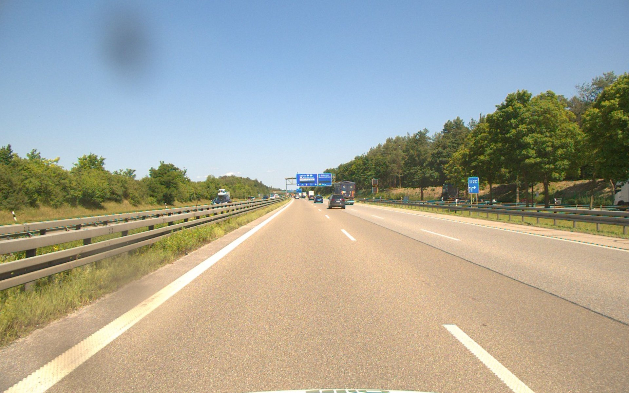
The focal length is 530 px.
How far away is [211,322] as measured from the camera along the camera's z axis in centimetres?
623

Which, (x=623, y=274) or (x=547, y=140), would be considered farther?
(x=547, y=140)

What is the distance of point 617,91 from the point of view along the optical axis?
35.4 m

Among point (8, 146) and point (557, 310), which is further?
point (8, 146)

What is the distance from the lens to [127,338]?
5.51m

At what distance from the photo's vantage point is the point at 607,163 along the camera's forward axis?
36.4 m

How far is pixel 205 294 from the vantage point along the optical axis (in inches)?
315

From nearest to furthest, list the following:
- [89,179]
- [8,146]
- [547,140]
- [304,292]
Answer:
1. [304,292]
2. [547,140]
3. [8,146]
4. [89,179]

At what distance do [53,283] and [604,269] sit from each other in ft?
33.9

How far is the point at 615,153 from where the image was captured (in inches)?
1490

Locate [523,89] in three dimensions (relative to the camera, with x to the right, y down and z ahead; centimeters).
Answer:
(1916, -932, 4969)

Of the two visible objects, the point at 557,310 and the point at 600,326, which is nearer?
the point at 600,326

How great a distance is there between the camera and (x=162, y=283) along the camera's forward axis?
9.00 meters

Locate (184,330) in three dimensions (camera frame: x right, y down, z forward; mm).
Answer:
(-1508, 1457, 5906)

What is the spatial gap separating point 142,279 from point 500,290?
20.2 ft

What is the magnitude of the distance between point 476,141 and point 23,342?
60.4m

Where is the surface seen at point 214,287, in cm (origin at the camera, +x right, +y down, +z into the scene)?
(-172, 147, 867)

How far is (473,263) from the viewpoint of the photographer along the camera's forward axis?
11.9 metres

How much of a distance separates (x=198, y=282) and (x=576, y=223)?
72.3 feet

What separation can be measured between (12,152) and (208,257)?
57.9m

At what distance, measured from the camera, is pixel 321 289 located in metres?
8.47

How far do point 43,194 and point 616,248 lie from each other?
64797 millimetres

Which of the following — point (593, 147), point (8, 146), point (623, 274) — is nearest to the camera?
point (623, 274)
